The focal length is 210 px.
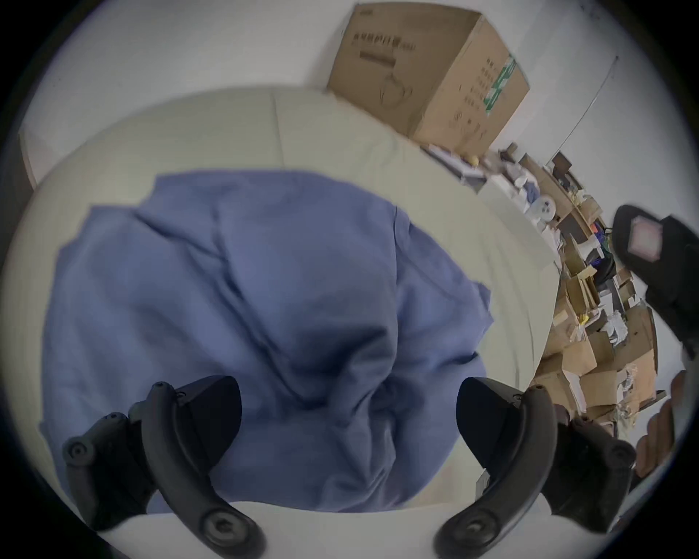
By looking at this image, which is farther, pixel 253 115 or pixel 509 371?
pixel 253 115

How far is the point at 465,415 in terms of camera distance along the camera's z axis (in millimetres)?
73

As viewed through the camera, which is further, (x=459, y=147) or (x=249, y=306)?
(x=459, y=147)

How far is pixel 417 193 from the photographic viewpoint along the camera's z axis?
0.333 m

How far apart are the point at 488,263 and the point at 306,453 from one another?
35.9 cm

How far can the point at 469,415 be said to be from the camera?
0.230 feet

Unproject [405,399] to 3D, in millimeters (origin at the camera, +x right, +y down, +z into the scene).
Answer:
(45, 97, 146)

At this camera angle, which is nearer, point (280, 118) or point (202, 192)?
point (202, 192)

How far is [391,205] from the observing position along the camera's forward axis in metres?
0.252

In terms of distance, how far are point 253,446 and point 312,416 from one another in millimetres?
47

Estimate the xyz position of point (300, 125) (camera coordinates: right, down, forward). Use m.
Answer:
(-0.104, -0.331, 0.354)

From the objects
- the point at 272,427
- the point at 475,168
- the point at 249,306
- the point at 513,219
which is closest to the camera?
the point at 272,427

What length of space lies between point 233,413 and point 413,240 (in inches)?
9.28

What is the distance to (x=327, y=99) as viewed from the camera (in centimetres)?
54.6

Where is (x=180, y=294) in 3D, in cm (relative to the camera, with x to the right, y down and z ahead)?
(-13.8, 1.1, 13.2)

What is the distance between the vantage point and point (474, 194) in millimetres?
453

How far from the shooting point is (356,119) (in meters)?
0.474

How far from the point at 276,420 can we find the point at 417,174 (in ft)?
1.473

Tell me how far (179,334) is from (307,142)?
0.356m

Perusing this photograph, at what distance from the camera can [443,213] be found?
0.328 meters

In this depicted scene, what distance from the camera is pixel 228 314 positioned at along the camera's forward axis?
0.140 m

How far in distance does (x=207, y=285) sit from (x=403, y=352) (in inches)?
6.81

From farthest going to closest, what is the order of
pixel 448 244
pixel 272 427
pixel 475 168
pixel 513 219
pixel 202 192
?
pixel 475 168 > pixel 513 219 > pixel 448 244 > pixel 202 192 > pixel 272 427
